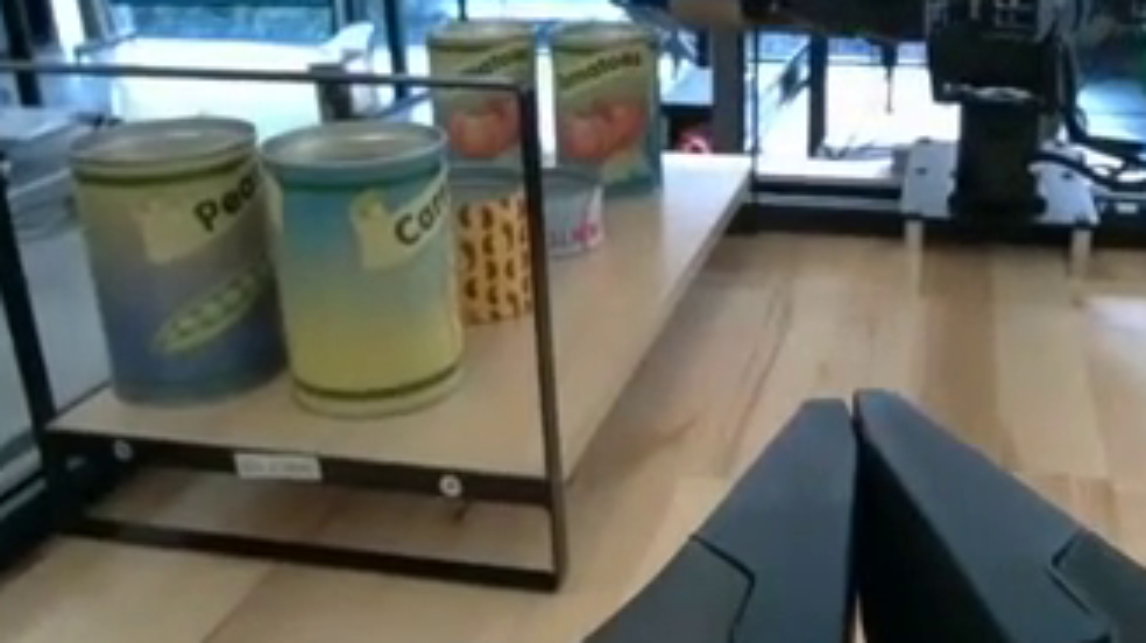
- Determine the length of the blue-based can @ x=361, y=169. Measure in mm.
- Approx. 109 mm.
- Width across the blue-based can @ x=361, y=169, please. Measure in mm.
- Approx. 63 mm.
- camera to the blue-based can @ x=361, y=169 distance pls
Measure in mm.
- Approx. 404 mm.
